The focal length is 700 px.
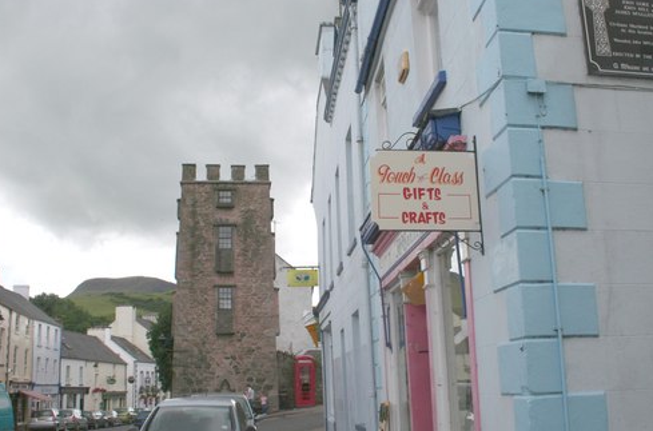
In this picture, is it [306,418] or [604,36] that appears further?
[306,418]

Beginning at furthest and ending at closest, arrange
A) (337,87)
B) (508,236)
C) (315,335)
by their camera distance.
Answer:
(315,335) > (337,87) > (508,236)

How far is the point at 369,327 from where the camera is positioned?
10.9m

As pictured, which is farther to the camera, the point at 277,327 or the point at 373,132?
the point at 277,327

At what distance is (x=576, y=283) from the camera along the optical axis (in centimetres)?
495

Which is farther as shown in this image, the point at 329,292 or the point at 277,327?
the point at 277,327

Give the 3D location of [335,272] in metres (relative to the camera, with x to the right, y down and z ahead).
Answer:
(0.21, 1.31, 16.02)

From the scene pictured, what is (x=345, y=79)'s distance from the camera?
13304mm

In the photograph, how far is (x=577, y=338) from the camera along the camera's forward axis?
15.9 feet

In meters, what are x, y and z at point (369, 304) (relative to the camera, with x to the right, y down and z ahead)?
(0.67, 1.41, 11.05)

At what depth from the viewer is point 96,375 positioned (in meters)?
62.5

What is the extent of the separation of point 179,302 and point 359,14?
31304mm

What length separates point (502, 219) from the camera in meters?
5.17

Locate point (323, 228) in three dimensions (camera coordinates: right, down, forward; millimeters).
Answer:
(-74, 368, 19339)

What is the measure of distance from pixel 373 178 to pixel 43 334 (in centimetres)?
4813

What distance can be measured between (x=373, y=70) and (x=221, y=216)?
33.2 m

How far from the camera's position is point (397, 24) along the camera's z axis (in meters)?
8.57

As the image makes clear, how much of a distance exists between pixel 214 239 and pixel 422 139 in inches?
1446

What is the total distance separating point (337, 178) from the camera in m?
15.2

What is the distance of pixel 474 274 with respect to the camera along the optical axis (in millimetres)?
5683

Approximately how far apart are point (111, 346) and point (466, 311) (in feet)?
234

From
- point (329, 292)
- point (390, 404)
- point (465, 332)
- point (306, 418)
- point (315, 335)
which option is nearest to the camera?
point (465, 332)

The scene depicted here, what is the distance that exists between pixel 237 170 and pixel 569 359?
39.7m
